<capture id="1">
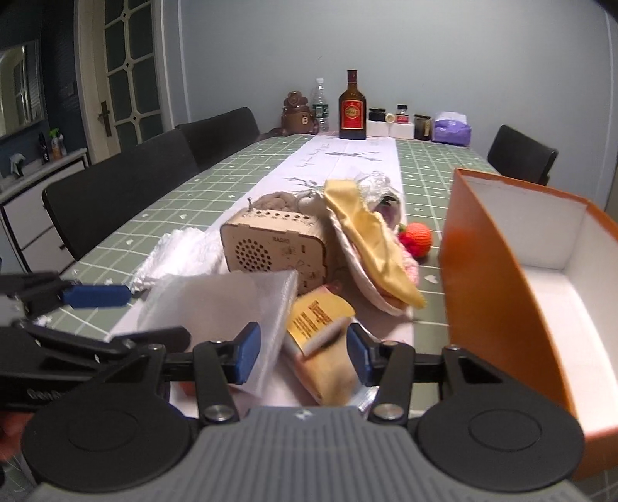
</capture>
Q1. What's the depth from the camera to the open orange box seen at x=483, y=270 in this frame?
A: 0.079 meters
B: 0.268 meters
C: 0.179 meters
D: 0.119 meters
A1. C: 0.179 meters

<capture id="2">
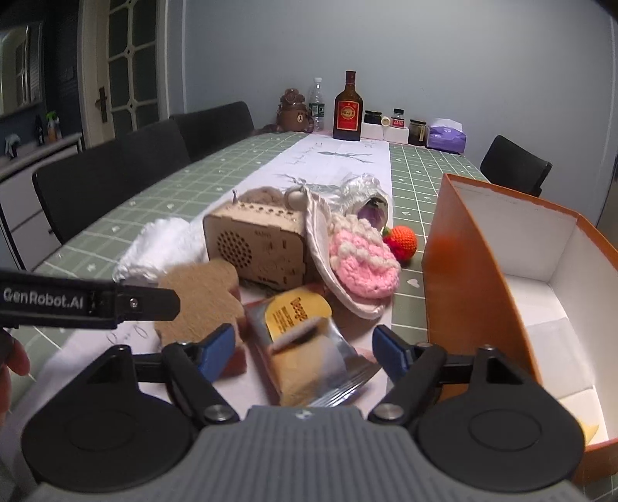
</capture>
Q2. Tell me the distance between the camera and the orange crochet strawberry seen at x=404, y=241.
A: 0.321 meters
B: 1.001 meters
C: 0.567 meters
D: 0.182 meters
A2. A: 0.321 meters

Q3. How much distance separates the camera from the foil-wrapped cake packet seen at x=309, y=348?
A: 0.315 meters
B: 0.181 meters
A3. B: 0.181 meters

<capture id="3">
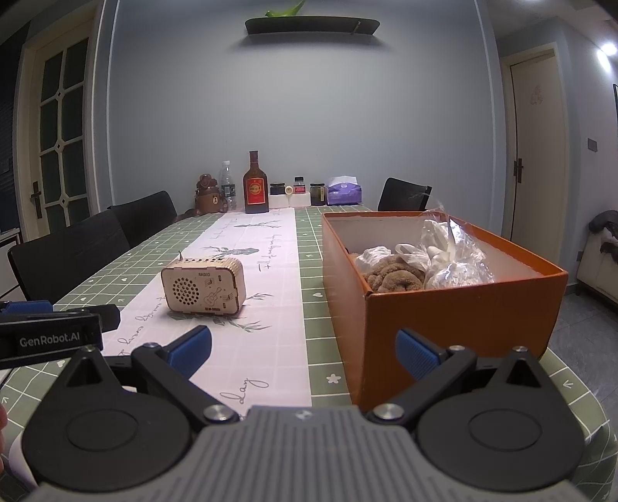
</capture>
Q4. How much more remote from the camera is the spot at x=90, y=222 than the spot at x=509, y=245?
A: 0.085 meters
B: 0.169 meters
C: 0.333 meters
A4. C: 0.333 meters

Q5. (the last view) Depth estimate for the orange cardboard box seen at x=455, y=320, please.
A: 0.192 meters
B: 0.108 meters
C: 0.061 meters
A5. A: 0.192 meters

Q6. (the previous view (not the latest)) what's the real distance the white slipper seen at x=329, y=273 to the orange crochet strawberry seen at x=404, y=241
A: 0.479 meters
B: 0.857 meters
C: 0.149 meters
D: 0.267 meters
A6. C: 0.149 meters

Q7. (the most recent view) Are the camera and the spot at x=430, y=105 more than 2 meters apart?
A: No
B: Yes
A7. A: No

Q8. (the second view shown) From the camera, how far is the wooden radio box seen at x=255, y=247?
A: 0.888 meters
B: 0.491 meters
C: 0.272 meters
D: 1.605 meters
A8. C: 0.272 meters

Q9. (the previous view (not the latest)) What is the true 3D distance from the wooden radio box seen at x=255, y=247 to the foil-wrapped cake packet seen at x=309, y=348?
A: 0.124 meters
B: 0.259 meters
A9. A: 0.124 meters

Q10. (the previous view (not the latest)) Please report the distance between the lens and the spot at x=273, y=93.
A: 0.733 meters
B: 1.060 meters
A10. B: 1.060 meters

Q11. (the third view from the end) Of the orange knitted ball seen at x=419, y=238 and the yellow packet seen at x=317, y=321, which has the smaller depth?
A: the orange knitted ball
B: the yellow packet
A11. B: the yellow packet

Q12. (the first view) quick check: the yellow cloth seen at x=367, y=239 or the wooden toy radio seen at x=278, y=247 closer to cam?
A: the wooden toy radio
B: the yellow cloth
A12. B: the yellow cloth

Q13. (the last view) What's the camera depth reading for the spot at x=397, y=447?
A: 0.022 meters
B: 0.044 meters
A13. B: 0.044 meters

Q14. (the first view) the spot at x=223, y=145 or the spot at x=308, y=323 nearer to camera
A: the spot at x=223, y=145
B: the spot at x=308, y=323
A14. B: the spot at x=308, y=323

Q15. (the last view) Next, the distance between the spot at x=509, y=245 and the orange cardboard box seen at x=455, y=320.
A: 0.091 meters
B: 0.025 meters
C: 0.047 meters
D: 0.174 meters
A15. D: 0.174 meters

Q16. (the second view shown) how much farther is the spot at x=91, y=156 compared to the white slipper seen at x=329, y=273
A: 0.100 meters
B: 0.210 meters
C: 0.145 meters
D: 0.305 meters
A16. B: 0.210 meters

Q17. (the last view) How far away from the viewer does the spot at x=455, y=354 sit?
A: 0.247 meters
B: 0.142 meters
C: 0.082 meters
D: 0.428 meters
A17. C: 0.082 meters

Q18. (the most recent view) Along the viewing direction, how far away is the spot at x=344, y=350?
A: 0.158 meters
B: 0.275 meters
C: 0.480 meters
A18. B: 0.275 meters

